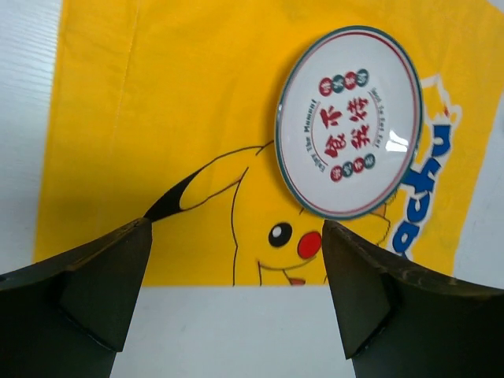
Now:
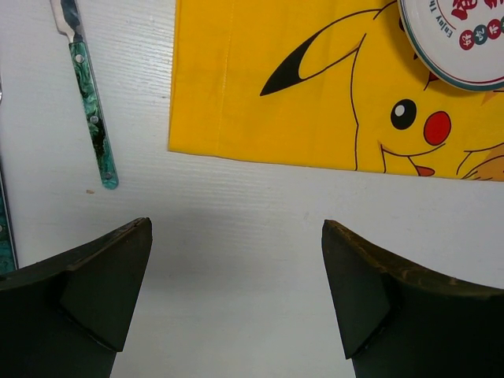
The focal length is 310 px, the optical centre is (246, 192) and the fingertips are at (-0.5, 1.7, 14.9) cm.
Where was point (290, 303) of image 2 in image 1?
out of view
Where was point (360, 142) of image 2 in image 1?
[238, 261]
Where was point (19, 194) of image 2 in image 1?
out of view
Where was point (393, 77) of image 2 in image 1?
[272, 204]
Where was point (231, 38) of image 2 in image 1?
[110, 172]
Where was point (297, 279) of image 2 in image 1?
out of view
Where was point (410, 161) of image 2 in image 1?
[284, 274]
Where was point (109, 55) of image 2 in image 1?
out of view
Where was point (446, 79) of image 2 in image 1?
[311, 209]
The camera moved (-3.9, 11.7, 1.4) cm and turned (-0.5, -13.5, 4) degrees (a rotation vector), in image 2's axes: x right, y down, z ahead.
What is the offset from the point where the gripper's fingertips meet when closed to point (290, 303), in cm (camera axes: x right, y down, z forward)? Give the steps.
In image 1: out of view, so can't triangulate
Depth ≈ 32.8 cm
Right of the camera ≈ 4.7 cm
Down from the camera ≈ 11.9 cm
Offset = (right, down, depth) - fingertips = (4.7, 11.9, 32.8) - (-0.5, 1.7, 14.9) = (5.2, 10.2, 17.9) cm
Is that point where the fingertips would close? no
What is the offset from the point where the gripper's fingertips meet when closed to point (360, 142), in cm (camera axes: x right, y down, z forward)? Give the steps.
In image 1: (238, 261)
Lens distortion: small
With the camera's turn undone = (238, 261) rotated by (0.5, 13.5, -4) degrees = (317, 258)
Disparity in y = 258 - 142 = 116 px
Pixels from centre = 258 - 192 = 66 px
Depth = (focal length × move down - pixels from centre × move ahead) / disparity = (310 × 11.7 - 66 × 1.4) / 116 = (3627 - 92.4) / 116 = 3534.6 / 116 = 30.5 cm
Right of the camera = (x - centre x) × depth / focal length = (360 - 246) × 30.5 / 310 = 11.2 cm
Down from the camera = (y - centre y) × depth / focal length = (142 - 192) × 30.5 / 310 = -4.9 cm
Offset = (right, down, depth) - fingertips = (11.2, -4.9, 30.5) - (-0.5, 1.7, 14.9) = (11.7, -6.6, 15.6) cm
Is that point where the fingertips would close? no
